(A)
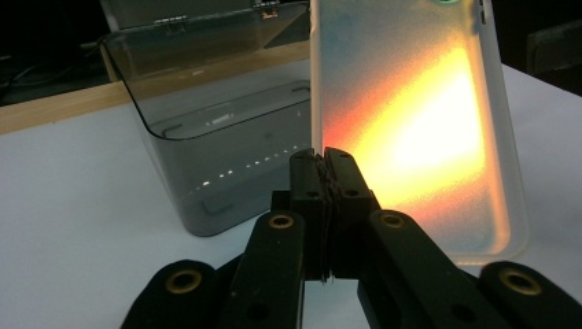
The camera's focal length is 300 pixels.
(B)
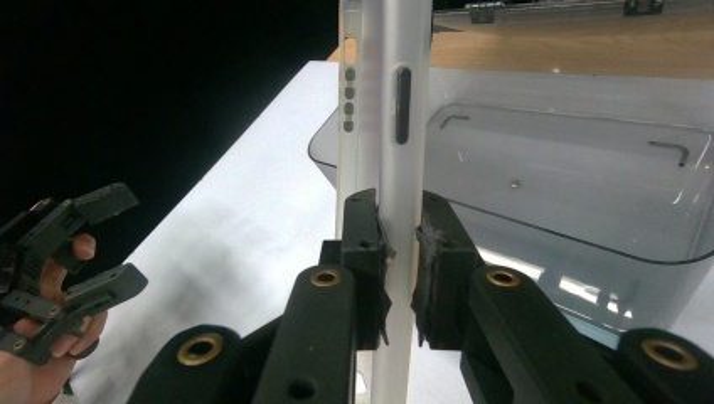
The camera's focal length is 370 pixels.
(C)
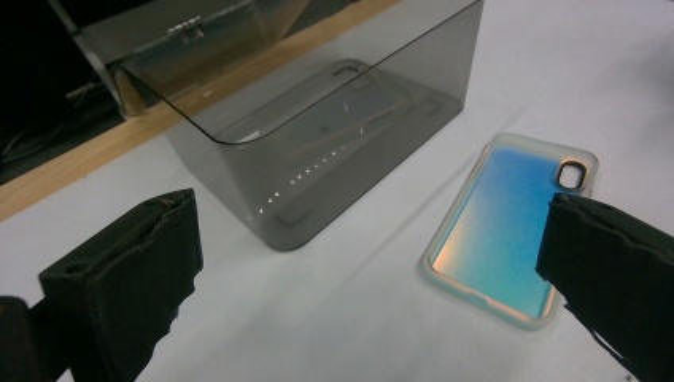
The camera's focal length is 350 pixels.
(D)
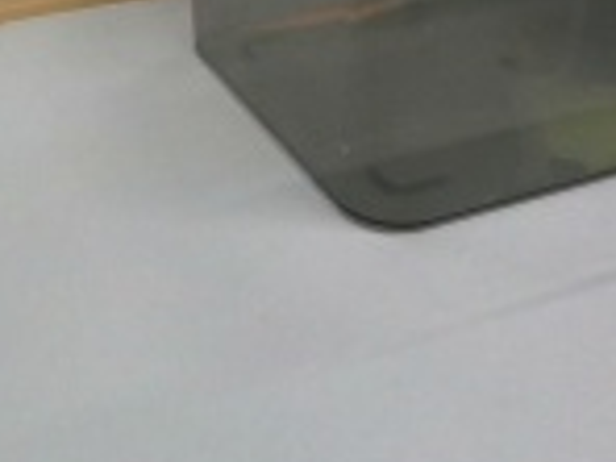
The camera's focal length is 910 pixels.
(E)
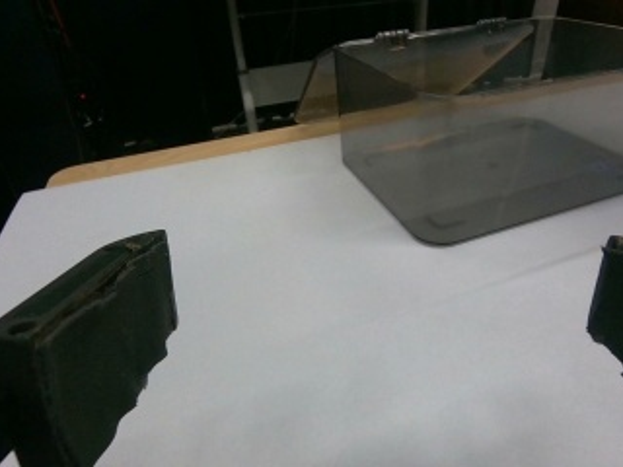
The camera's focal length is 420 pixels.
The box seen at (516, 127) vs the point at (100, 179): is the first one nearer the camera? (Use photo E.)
Yes
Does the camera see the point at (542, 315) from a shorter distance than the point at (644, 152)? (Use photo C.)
Yes
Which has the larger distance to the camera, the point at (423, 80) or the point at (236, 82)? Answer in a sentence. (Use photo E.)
Of the point at (423, 80) and the point at (236, 82), the one with the larger depth is the point at (236, 82).
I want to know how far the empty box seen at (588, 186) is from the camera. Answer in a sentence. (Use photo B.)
From the lens, the empty box seen at (588, 186) is about 26.6 centimetres away.
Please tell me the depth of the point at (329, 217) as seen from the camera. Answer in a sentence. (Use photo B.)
The point at (329, 217) lies at roughly 35.9 centimetres from the camera.
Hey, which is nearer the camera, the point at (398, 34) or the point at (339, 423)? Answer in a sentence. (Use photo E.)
Comparing the point at (398, 34) and the point at (339, 423), the smaller distance from the camera belongs to the point at (339, 423).
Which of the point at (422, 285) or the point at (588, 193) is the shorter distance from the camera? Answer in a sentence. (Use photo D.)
When the point at (422, 285) and the point at (588, 193) are compared by distance to the camera, the closer is the point at (422, 285).
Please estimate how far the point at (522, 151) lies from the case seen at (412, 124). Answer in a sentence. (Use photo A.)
distance from the point at (522, 151) to the case seen at (412, 124) is roughly 29.0 centimetres
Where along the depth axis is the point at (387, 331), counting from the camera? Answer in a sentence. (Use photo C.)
Relative to the camera, the point at (387, 331) sits at a depth of 19.5 centimetres.
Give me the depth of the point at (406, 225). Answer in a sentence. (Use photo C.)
The estimated depth of the point at (406, 225) from the camera is 24.2 centimetres.
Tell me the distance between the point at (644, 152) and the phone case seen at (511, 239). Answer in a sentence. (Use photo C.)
The Euclidean distance from the point at (644, 152) to the phone case seen at (511, 239) measures 14.0 centimetres.
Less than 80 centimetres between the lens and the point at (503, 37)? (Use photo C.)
Yes
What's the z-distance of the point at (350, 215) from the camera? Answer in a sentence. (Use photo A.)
The camera is separated from the point at (350, 215) by 6.8 centimetres.
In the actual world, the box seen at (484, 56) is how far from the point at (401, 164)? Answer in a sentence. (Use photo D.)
Measured in 3D, the distance from the box seen at (484, 56) to the point at (401, 164) is 4.0 centimetres.
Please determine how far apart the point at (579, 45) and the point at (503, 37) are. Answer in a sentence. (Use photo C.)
The segment joining the point at (579, 45) and the point at (503, 37) has a length of 7.7 centimetres.
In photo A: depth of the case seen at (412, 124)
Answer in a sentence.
The distance from the camera to the case seen at (412, 124) is 11.8 centimetres.
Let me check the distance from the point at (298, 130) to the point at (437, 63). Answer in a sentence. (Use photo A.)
Between the point at (298, 130) and the point at (437, 63), the distance is 10.0 centimetres.
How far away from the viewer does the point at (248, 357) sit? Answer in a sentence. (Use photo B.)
From where the picture was taken, the point at (248, 357) is about 6.3 centimetres away.
